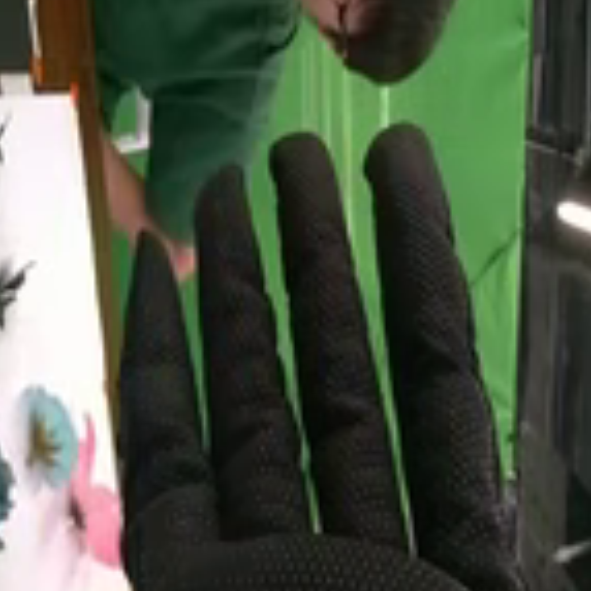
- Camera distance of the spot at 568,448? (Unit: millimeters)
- 2699 millimeters.
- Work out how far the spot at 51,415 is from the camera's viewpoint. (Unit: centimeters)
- 32.7 centimeters.
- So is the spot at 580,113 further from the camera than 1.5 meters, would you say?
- Yep.
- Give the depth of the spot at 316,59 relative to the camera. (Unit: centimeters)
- 145.0 centimeters.
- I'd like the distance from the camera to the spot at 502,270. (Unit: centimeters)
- 159.8 centimeters.
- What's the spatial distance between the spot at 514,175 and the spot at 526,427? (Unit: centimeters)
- 189.2 centimeters.
